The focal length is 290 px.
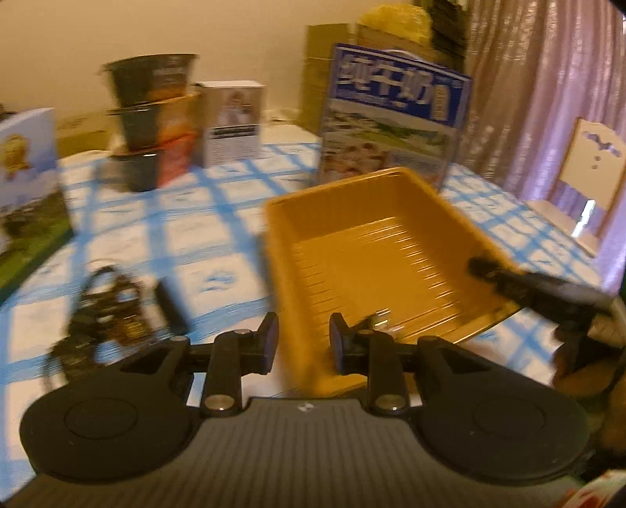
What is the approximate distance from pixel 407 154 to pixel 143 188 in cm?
47.7

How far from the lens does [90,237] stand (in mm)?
345

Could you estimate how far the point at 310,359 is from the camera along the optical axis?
196 millimetres

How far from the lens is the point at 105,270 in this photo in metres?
0.298

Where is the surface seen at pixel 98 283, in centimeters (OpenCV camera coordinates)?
(-24.6, 4.2, 28.2)

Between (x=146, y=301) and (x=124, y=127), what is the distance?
34.2cm

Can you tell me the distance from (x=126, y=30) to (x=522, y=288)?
4.112ft

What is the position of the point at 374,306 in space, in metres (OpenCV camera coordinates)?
(0.074, 0.063, 0.303)

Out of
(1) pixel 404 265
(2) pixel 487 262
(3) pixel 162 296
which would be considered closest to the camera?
(2) pixel 487 262

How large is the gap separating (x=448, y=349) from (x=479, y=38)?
2122 millimetres

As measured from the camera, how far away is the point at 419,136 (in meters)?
0.417

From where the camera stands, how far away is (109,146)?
0.668m

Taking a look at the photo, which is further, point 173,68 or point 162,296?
point 173,68

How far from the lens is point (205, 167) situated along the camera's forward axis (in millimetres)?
590

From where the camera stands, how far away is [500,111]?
1319 mm

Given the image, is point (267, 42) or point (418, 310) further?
point (267, 42)

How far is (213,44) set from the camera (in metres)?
0.895

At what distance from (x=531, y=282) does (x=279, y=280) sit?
209 millimetres

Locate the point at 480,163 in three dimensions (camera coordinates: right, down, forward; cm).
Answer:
(113.6, -54.5, 158.6)

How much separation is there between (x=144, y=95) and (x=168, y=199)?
0.634 ft

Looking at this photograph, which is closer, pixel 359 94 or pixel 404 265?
pixel 404 265

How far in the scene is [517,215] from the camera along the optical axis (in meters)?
0.640

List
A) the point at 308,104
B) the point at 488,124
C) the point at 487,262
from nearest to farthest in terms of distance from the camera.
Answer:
1. the point at 487,262
2. the point at 308,104
3. the point at 488,124
